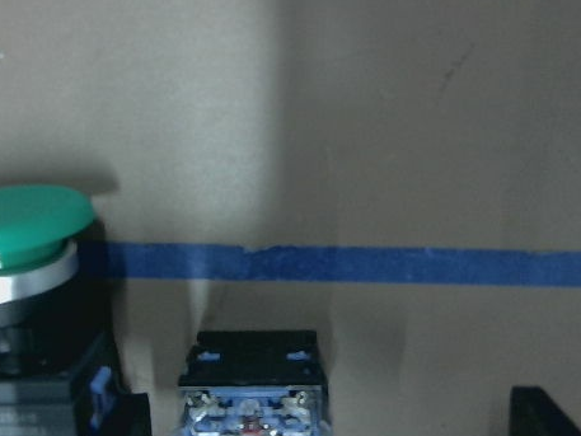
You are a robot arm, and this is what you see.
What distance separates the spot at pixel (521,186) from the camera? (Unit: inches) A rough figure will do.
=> 6 inches.
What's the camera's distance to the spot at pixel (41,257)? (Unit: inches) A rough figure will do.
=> 5 inches.
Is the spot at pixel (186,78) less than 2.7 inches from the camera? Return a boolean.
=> False
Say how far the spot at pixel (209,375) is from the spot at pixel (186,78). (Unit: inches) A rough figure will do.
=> 3 inches.
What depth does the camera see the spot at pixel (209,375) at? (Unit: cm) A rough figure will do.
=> 14 centimetres.
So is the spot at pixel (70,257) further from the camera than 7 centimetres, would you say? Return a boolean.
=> True
